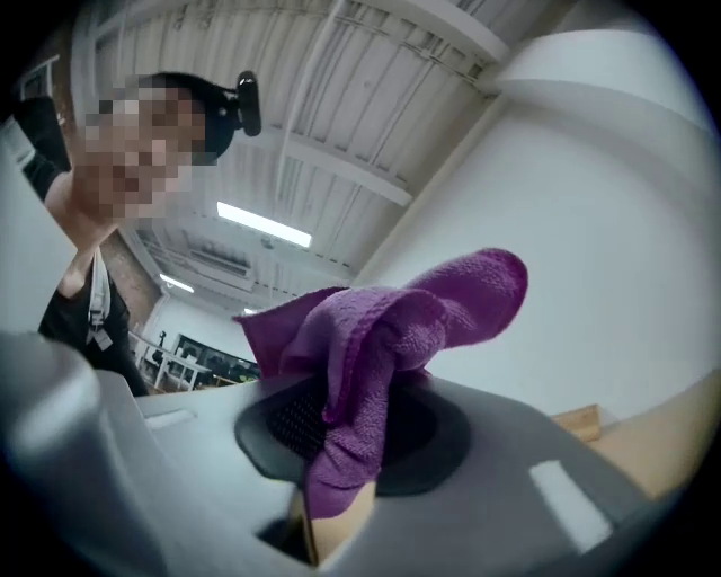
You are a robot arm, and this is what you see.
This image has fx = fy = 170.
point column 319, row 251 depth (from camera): 2.67 meters
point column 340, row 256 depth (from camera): 2.72 meters
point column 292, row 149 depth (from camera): 1.23 meters
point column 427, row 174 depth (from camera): 1.35 meters
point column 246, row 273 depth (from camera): 3.19 meters
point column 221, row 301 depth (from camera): 3.93 meters
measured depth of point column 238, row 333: 3.83 meters
